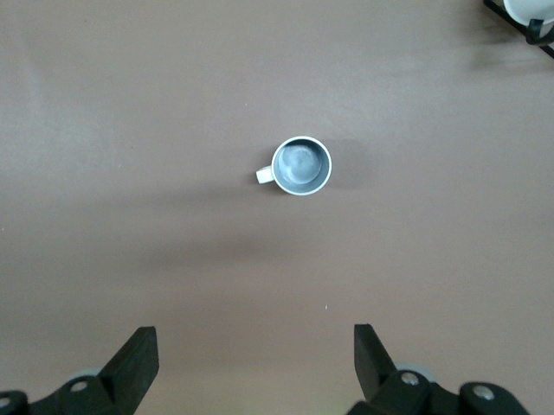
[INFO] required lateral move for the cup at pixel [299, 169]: Right.
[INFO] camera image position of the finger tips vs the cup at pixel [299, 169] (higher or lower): Lower.
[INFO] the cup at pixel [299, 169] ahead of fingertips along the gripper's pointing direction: 406 millimetres.
